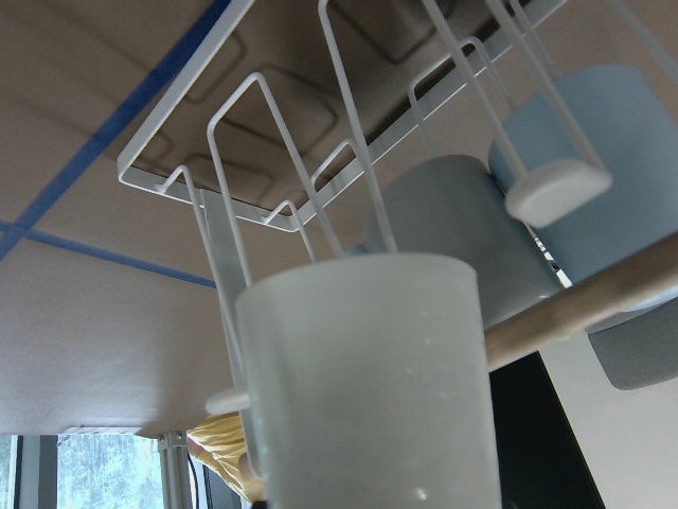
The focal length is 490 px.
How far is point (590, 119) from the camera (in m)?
0.189
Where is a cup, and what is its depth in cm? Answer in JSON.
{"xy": [363, 347], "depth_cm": 11.1}
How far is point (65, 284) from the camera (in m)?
0.366
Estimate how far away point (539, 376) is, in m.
0.571
